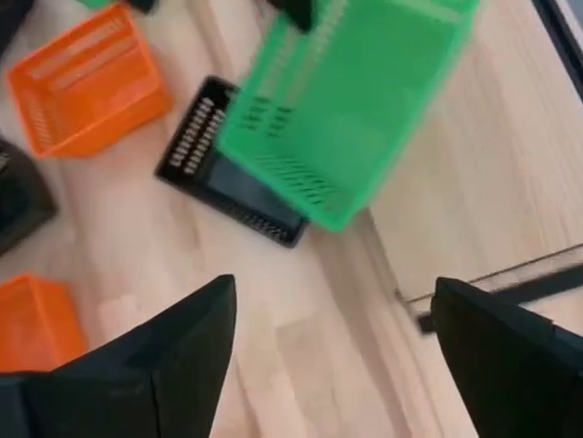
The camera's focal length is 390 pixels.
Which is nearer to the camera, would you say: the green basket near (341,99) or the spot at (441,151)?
the green basket near (341,99)
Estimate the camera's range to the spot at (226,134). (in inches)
10.2 in
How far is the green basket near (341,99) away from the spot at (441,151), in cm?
11.4 cm
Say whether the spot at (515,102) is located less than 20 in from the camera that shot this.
yes
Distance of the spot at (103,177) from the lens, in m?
0.452 m
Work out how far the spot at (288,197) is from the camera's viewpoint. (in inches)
9.7 in
